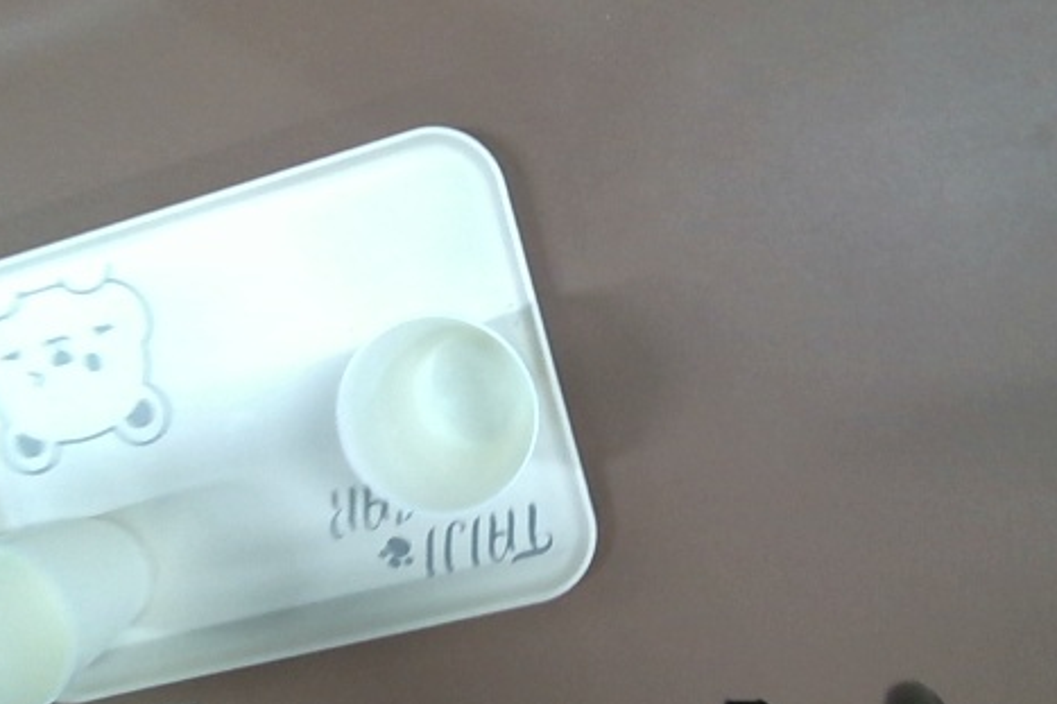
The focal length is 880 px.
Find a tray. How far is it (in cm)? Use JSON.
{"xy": [136, 372], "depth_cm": 42.7}
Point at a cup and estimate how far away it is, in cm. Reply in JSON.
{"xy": [5, 614], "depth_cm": 36.1}
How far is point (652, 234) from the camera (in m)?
0.391
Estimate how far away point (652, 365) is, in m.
0.399
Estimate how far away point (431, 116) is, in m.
0.396
